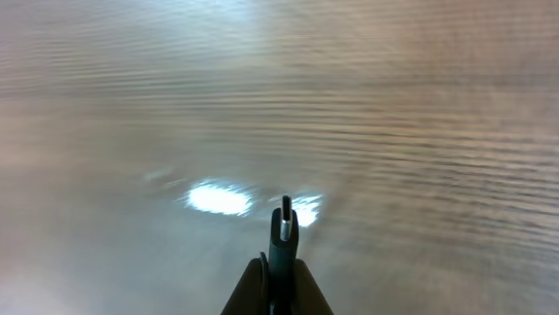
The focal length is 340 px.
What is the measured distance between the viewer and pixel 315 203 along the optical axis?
0.469 ft

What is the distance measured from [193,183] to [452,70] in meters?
0.123

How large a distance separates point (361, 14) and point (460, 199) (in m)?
0.073

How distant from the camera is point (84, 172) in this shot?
0.201 meters

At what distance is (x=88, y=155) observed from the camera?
194mm

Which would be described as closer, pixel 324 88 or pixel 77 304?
pixel 324 88

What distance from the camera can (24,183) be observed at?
23.5 centimetres

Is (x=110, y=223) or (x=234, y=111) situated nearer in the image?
(x=234, y=111)

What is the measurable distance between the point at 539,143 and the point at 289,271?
0.284 feet

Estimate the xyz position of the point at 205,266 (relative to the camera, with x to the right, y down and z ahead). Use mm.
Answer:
(-41, 61, 187)

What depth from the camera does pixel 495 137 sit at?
10.7 cm

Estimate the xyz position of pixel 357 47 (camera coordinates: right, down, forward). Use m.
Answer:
(0.027, -0.038, 0.114)

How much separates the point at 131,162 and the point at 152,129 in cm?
2.8

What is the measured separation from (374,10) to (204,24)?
6.7 centimetres

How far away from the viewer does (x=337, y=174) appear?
0.440 ft

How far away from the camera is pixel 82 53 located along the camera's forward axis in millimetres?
167

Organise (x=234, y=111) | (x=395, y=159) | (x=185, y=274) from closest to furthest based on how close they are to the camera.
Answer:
(x=395, y=159)
(x=234, y=111)
(x=185, y=274)

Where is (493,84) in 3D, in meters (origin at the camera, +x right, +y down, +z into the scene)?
(0.066, -0.022, 0.102)

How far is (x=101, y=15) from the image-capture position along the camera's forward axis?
15.3cm

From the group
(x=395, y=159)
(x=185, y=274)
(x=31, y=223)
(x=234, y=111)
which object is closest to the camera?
(x=395, y=159)

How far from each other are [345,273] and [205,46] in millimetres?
115

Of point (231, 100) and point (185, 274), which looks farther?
point (185, 274)

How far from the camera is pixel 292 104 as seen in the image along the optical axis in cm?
13.1
